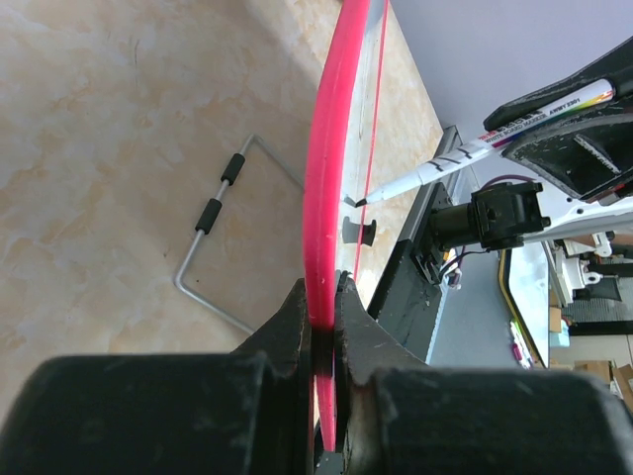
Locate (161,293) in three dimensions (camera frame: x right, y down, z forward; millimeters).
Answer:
(-101, 35, 243)

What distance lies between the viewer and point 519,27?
0.645 metres

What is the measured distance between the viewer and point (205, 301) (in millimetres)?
266

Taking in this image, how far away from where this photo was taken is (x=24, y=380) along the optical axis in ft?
0.596

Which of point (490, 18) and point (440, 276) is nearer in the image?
point (440, 276)

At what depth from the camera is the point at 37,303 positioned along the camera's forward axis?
0.625 ft

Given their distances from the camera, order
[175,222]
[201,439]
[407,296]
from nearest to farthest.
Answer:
[201,439], [175,222], [407,296]

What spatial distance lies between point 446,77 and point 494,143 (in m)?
0.630

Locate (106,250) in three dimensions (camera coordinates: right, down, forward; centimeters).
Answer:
(-12.4, 0.7, 22.1)

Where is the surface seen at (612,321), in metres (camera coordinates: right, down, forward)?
(1.864, 0.531, 2.445)

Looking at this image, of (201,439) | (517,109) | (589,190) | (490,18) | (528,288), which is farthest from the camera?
(528,288)

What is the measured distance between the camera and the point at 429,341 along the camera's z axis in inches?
20.58

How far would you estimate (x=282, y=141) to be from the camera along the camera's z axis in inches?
14.22

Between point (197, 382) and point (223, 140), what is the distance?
0.962 ft

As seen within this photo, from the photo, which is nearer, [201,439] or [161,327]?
[201,439]

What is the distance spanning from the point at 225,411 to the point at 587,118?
205 millimetres

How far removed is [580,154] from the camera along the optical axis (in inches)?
7.97

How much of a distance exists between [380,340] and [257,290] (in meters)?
0.230

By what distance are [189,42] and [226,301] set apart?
200 millimetres

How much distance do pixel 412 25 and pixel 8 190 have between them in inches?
28.01

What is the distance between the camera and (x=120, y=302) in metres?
0.222

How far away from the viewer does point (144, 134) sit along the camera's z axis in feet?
0.827
